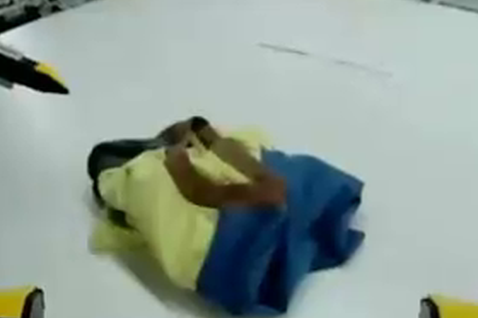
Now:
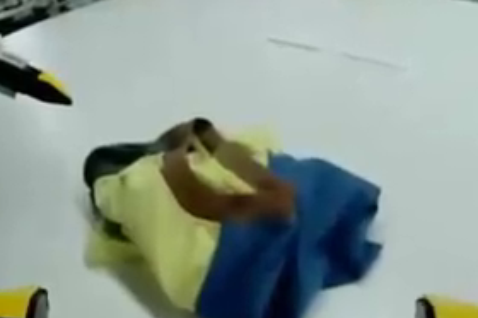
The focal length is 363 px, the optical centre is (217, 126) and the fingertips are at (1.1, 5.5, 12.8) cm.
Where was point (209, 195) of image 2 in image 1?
[208, 186]
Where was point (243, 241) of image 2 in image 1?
[238, 228]
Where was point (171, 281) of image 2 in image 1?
[173, 263]
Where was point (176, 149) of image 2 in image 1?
[176, 144]
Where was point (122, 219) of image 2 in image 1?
[126, 208]
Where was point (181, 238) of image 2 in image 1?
[183, 224]
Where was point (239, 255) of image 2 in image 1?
[235, 240]
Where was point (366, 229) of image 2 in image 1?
[349, 219]
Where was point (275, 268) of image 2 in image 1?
[267, 253]
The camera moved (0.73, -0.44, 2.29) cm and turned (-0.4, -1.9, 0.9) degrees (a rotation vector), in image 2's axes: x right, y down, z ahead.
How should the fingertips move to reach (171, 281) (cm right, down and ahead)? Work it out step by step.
In image 1: (173, 263)
Lens distortion: too large to triangulate
Estimated depth ≈ 20.2 cm
Right of the camera ≈ -2.7 cm
Down from the camera ≈ 9.3 cm
From the fingertips = (right, down, depth) - fingertips = (-2.7, 9.3, 20.2) - (1.1, 5.5, 12.8) = (-3.8, 3.8, 7.4) cm
Between the fingers? no
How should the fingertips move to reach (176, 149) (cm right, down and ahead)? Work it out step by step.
In image 1: (176, 144)
Lens distortion: small
Without the rotation = (176, 144) rotated by (0.4, 1.9, -0.9) degrees = (188, 142)
Shift in x = 188 - 176 = 12 px
Pixels from centre = 188 - 217 = -29 px
Depth = (focal length × move right - pixels from centre × move ahead) / shift = (363 × 0.73 - (-29) × 2.29) / 12 = (264.99 - (-66.41)) / 12 = 331.4 / 12 = 27.6 cm
Right of the camera = (x - centre x) × depth / focal length = (176 - 217) × 27.6 / 363 = -3.1 cm
Down from the camera = (y - centre y) × depth / focal length = (149 - 126) × 27.6 / 363 = 1.7 cm
From the fingertips = (right, down, depth) - fingertips = (-3.1, 1.7, 27.6) - (1.1, 5.5, 12.8) = (-4.2, -3.8, 14.8) cm
Between the fingers? no
